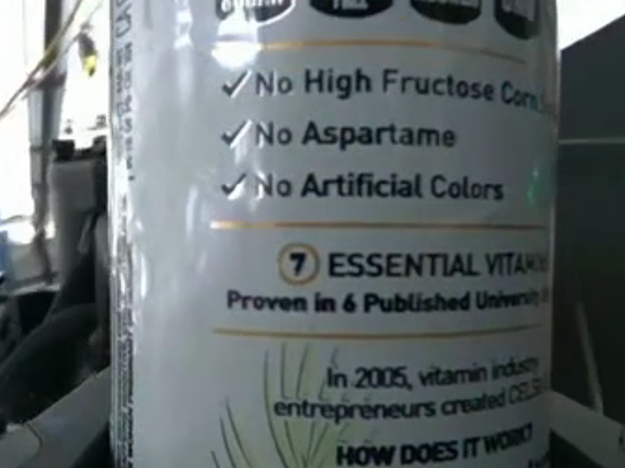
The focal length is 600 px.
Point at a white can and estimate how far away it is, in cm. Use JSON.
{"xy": [333, 54], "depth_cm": 5.5}
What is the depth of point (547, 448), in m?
0.07
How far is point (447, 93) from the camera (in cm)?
5.7
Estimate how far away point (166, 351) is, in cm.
6.1
